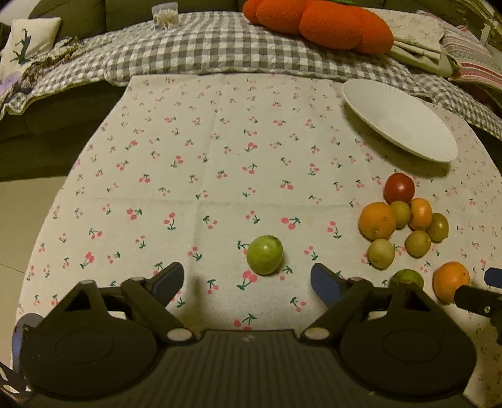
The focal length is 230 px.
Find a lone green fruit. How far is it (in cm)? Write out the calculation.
Pixel: (264, 259)
Edge pixels: (246, 255), (283, 255)
Apparent size = 283 - 246 = 37 px
True size ≈ 2.8 cm
Depth = focal length · true size / apparent size = 230 · 2.8 / 37 = 17.4 cm
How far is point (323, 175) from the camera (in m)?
0.24
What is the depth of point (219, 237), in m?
0.20
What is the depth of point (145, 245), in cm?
19.4
